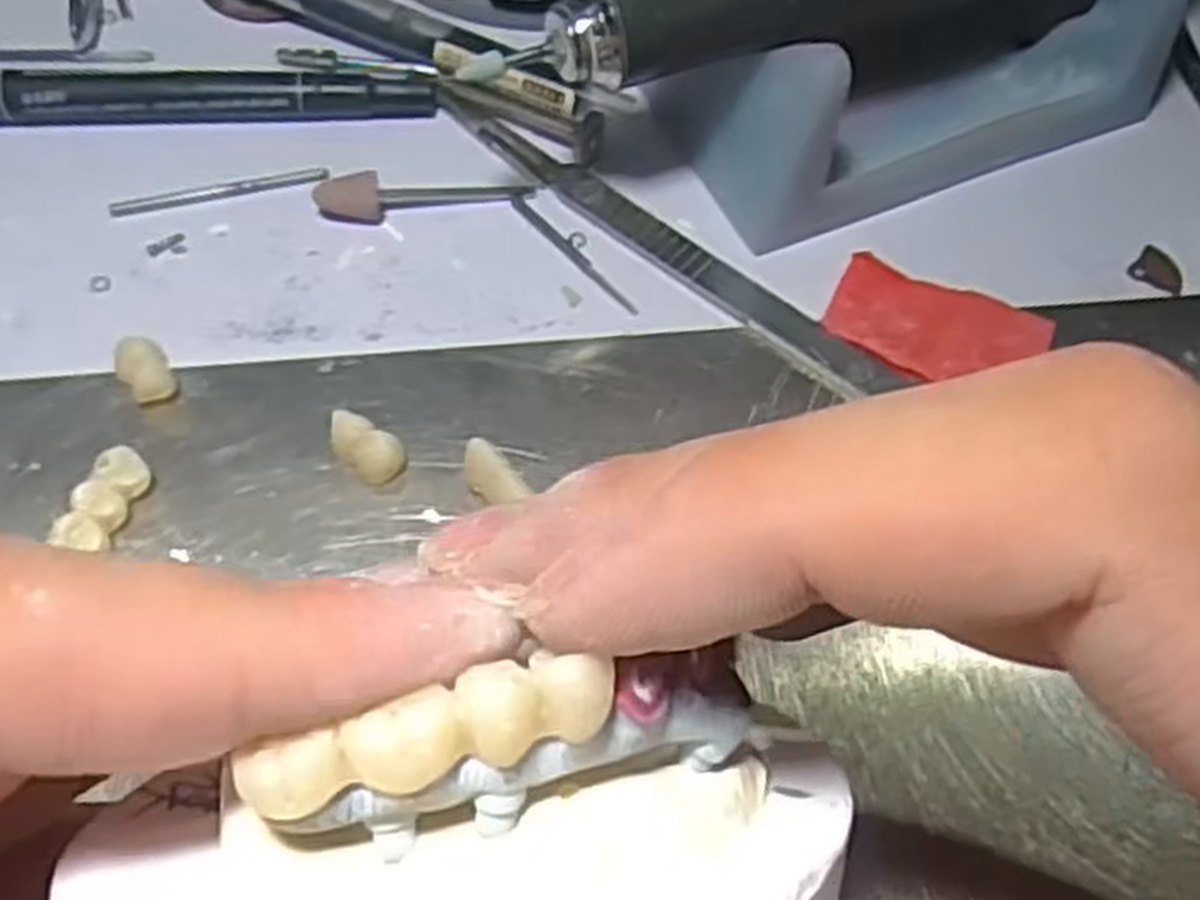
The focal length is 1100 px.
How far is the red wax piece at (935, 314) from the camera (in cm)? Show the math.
Edges: (841, 275), (1049, 349)
Actual span: about 4.4 cm
Apparent span = sqrt((1049 - 841)^2 + (349 - 275)^2) = 221 px
Depth = focal length * actual span / apparent span = 1100 * 4.4 / 221 = 21.9 cm
